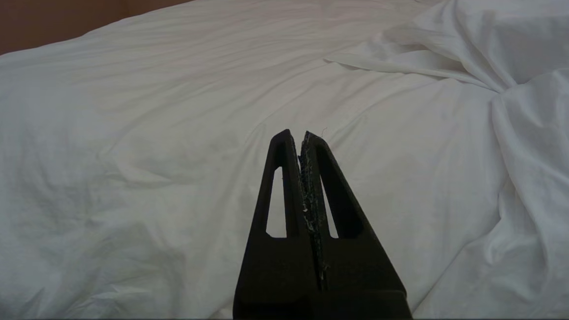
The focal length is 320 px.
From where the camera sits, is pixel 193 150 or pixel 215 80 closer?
pixel 193 150

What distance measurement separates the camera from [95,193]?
378 millimetres

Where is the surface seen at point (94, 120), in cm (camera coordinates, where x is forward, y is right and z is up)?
(42.3, -26.0, 5.4)

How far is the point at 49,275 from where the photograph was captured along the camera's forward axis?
1.193ft

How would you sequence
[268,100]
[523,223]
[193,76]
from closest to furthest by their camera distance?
[523,223], [268,100], [193,76]

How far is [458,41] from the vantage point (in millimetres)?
506

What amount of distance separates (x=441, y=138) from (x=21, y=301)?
1.772ft

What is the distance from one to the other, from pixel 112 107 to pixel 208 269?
275 mm

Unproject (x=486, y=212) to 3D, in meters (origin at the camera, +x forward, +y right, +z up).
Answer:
(0.370, 0.234, -0.061)

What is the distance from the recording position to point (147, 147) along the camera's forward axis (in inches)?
15.64

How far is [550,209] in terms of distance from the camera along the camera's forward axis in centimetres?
33.3

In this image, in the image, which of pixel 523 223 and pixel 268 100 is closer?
pixel 523 223

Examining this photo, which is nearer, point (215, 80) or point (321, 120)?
point (321, 120)

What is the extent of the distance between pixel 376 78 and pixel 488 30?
172mm

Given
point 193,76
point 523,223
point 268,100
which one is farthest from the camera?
point 193,76

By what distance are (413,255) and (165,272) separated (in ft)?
0.950

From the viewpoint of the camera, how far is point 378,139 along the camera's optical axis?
0.403 m

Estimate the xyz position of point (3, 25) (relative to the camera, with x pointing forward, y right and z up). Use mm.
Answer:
(1418, -1311, 626)

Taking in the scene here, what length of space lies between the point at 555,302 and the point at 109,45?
2.766 ft

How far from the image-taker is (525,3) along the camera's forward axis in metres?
0.476

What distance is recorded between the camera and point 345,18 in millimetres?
1065

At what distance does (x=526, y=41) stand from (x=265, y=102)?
36.7 centimetres

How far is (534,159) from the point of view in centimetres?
35.8
